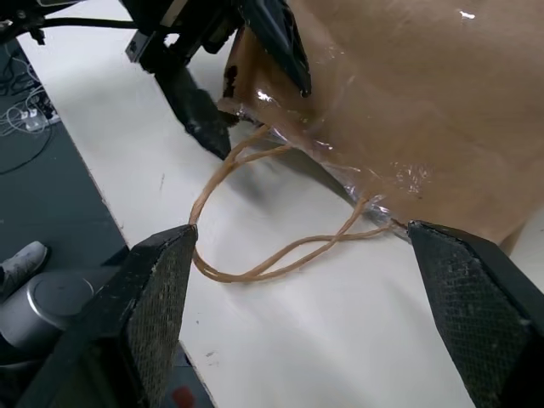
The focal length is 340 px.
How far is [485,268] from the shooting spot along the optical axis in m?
0.067

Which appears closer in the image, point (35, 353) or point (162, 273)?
point (162, 273)

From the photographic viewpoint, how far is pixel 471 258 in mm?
71

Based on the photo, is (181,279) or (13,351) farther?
(13,351)

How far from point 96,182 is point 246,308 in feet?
0.562

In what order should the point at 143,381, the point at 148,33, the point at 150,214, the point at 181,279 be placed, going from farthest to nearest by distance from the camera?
1. the point at 150,214
2. the point at 148,33
3. the point at 181,279
4. the point at 143,381

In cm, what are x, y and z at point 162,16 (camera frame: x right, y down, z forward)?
(-5.5, -9.7, 17.4)

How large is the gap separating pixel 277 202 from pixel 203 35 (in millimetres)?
113

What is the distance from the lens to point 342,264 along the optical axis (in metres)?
0.209

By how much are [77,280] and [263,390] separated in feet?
0.937

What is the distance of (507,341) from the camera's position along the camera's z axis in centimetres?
6.1

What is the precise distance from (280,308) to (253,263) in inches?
1.31

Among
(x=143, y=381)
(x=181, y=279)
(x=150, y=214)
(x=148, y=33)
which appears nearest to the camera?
(x=143, y=381)

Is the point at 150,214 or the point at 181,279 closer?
the point at 181,279

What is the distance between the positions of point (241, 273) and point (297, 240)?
0.041 meters

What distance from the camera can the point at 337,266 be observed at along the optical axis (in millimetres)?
209

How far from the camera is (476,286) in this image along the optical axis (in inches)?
2.71

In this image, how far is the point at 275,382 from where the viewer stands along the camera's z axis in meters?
0.180

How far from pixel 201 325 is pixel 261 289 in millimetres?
41

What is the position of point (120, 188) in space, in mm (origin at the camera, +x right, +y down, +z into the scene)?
(-119, -11, 270)

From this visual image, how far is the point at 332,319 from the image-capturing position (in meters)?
0.194

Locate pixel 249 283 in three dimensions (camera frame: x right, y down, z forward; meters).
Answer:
(-0.012, 0.051, 0.211)

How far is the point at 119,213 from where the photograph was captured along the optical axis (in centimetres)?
25.7
